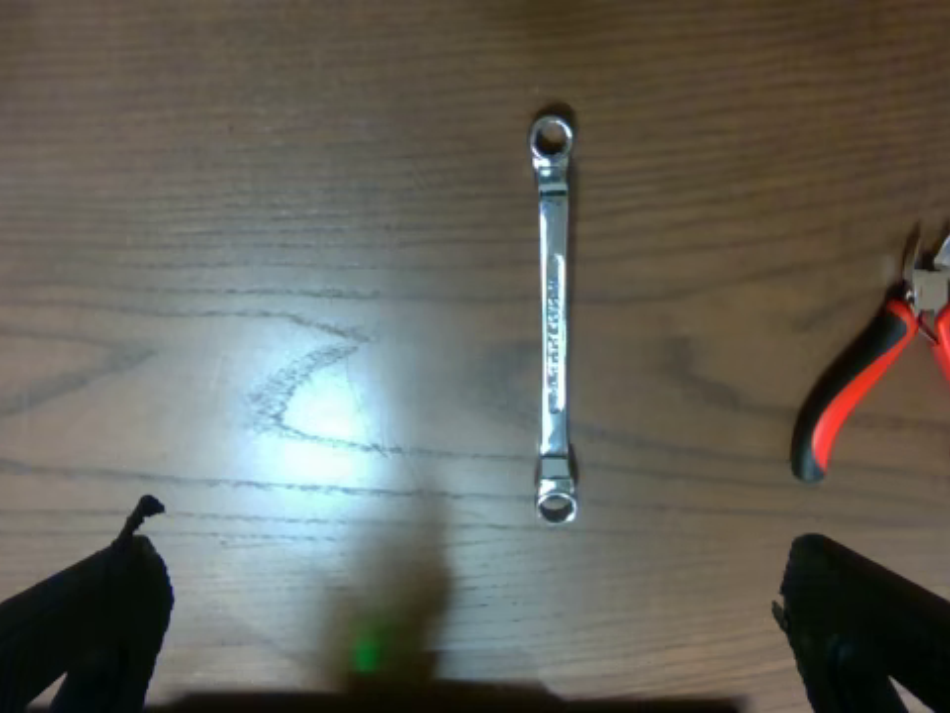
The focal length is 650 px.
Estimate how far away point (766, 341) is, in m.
0.257
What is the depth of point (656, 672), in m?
0.323
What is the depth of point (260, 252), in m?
0.247
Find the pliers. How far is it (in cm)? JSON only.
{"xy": [921, 305], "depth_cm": 24.1}
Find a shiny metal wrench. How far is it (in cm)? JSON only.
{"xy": [551, 137], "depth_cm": 23.0}
